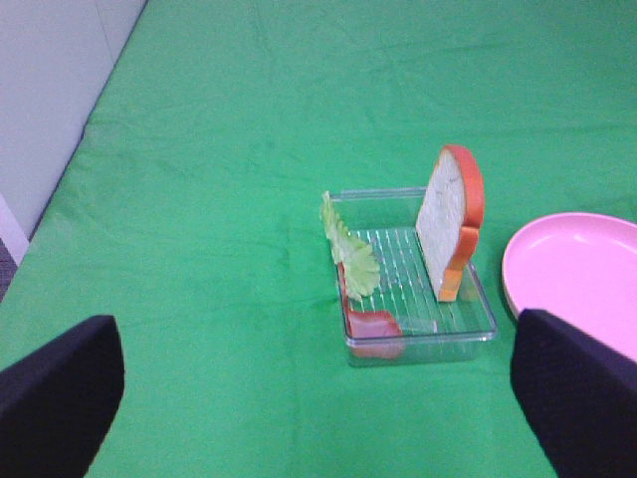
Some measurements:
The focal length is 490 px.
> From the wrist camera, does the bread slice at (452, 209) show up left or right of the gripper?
right
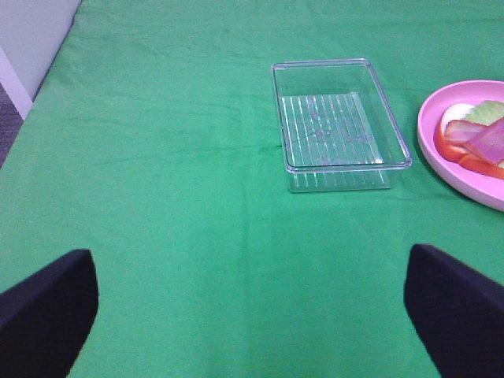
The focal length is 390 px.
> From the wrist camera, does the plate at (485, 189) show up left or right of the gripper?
right
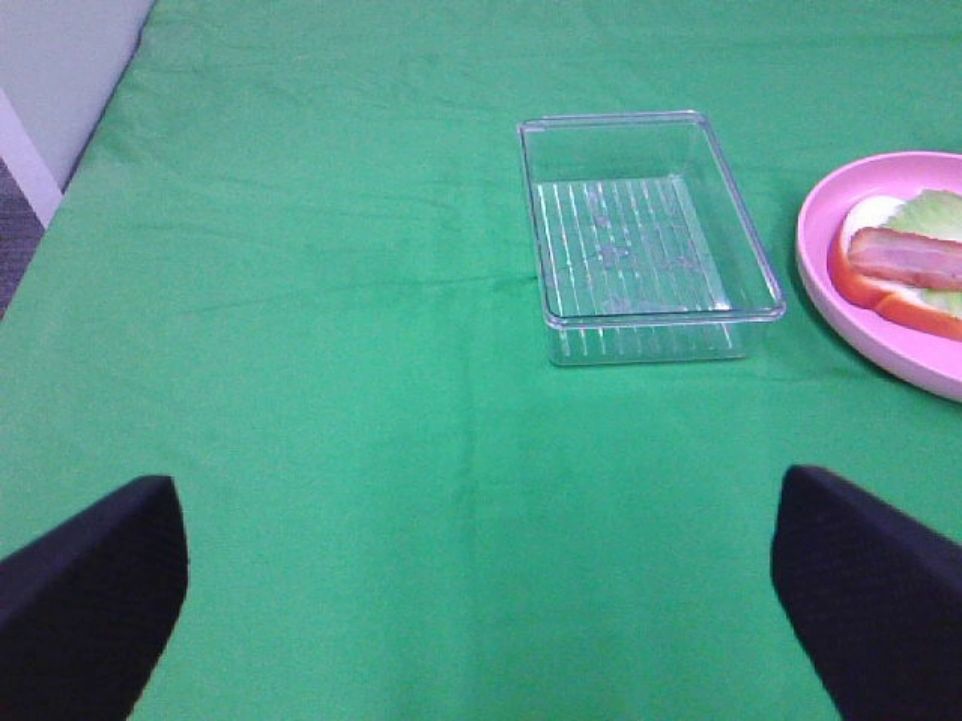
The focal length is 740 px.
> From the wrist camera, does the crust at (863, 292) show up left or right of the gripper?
right
